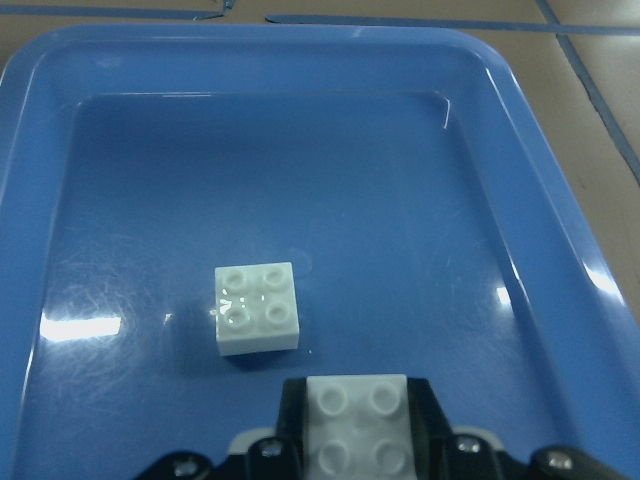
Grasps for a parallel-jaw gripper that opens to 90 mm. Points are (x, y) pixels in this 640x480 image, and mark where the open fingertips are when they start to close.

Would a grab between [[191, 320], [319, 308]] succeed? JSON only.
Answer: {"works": true}

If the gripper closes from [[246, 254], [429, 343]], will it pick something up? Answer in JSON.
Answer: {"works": false, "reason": "slips"}

